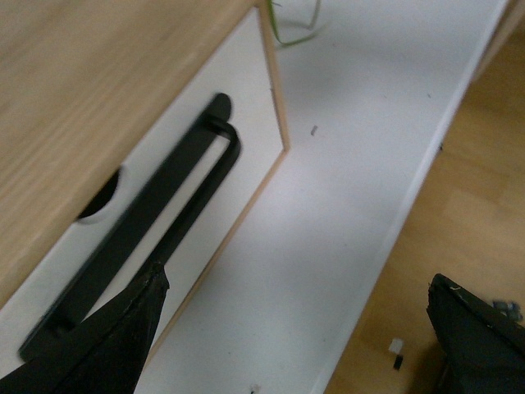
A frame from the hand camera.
What's the depth of the half-round notch at (102, 198) in this frame? No need to be exact. about 19 centimetres
Forward distance along the tool axis, fingertips to the long black bar handle at (190, 207)? No need to be exact. about 11 centimetres
Operator check: the long black bar handle at (190, 207) left or right of TCP? left
In this wrist-cam shot, is the half-round notch at (102, 198) on the left or the right side of the fingers? left
